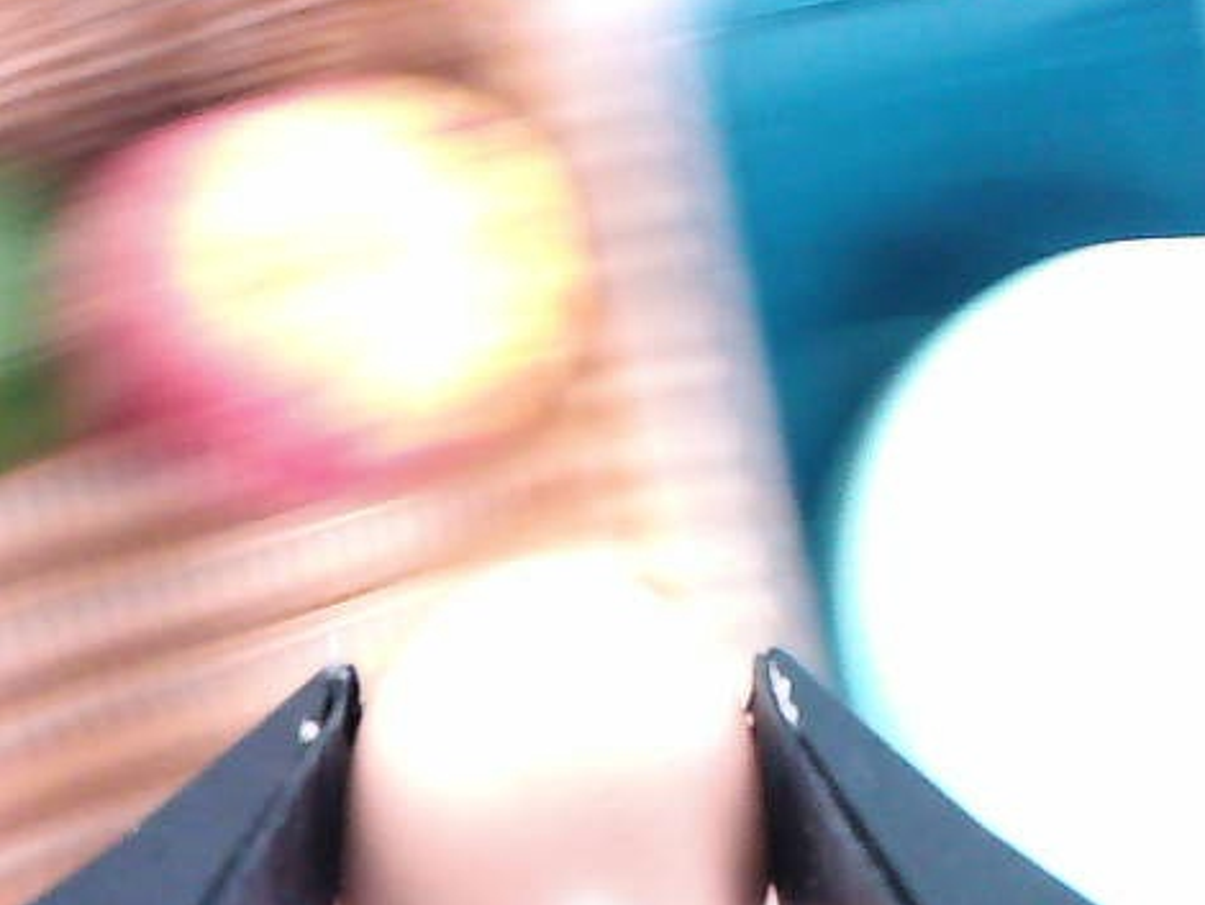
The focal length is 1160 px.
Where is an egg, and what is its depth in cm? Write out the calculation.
Pixel: (557, 852)
Endpoints: (349, 790), (757, 790)
Size in the image = 757 - 349 = 408 px
Physical size: about 3.8 cm
Distance from the camera = focal length * physical size / size in the image = 1160 * 3.8 / 408 = 10.8 cm
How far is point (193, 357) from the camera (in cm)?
17.4
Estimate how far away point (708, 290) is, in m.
0.27
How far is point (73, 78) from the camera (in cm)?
21.7
